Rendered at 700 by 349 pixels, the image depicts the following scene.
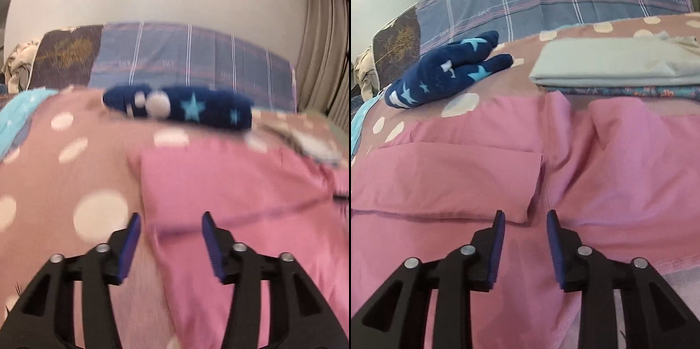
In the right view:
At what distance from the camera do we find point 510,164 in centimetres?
17.3

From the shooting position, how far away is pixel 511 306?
107mm

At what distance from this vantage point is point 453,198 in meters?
0.176

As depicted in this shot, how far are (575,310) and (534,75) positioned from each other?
212mm

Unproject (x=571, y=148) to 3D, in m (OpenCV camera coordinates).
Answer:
(0.038, -0.021, 0.152)

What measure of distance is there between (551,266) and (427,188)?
162mm

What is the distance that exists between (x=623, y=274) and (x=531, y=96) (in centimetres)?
20.9

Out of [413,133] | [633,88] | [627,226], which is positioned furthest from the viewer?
[413,133]

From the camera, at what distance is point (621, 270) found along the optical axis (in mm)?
64

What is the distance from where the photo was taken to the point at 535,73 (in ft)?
0.595

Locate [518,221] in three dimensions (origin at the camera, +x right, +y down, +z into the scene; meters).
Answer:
(-0.005, 0.035, 0.139)

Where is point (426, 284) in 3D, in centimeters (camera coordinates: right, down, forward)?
(-4.3, 4.8, 6.3)

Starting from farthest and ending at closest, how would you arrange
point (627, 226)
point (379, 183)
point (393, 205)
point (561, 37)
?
point (561, 37) > point (379, 183) > point (393, 205) > point (627, 226)

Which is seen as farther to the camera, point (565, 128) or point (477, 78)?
point (477, 78)

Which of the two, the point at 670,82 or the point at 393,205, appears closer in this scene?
the point at 670,82

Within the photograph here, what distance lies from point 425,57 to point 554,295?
0.379 meters

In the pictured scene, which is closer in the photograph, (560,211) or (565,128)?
(560,211)

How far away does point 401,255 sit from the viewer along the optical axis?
6.29 inches

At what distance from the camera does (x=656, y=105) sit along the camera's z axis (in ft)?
0.472

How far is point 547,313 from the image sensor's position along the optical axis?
9.7 cm

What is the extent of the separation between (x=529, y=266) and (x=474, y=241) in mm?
50

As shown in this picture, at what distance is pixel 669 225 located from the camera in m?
0.098

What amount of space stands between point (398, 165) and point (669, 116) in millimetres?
365
